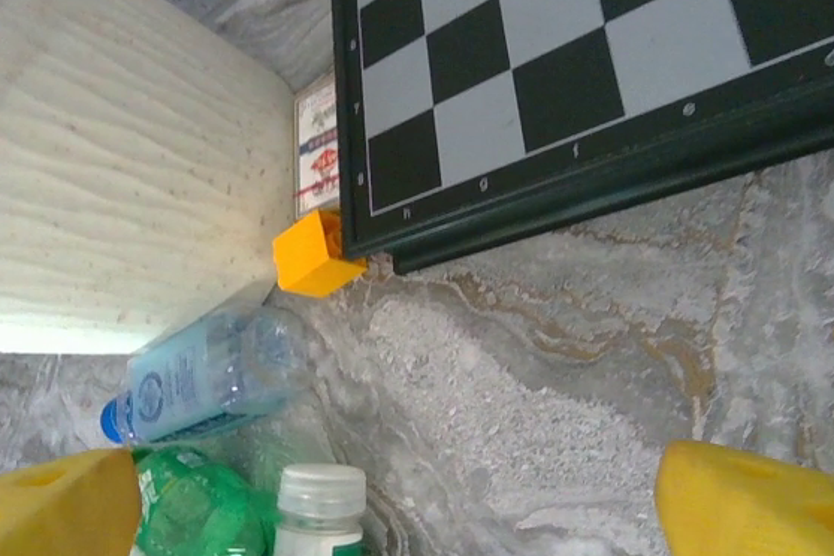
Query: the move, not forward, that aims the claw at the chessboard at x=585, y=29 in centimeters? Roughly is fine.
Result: 7 cm right, 5 cm up
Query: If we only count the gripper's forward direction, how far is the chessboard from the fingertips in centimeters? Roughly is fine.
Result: 17 cm
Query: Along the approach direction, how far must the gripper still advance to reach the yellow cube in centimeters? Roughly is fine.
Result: 21 cm
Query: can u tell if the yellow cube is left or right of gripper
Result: left
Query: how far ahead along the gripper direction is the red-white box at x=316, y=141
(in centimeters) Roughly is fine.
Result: 27 cm
